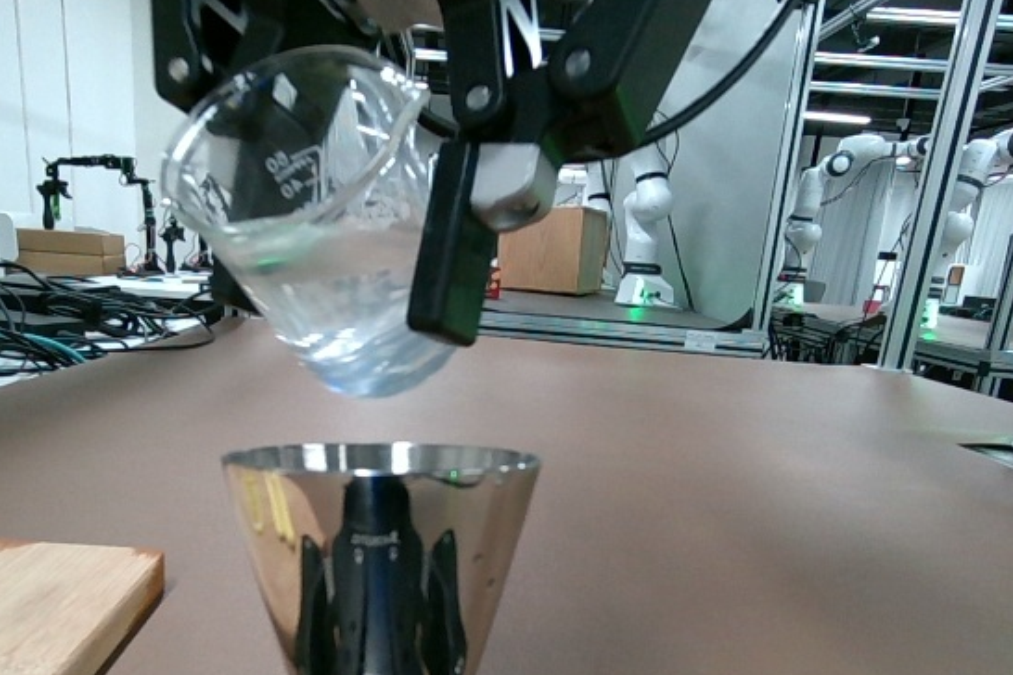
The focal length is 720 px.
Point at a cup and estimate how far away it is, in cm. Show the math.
Pixel: (297, 173)
Edge pixels: (284, 54), (320, 376)
Span in pixels = √((320 - 284)² + (376 - 54)²) = 324 px
True span ≈ 10.4 cm
Distance = focal length × true span / span in pixels = 720 × 10.4 / 324 = 23.1 cm
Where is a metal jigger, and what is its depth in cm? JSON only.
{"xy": [381, 544], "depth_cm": 9.7}
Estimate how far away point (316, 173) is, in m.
0.223
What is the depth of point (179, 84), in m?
0.250
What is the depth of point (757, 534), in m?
0.431
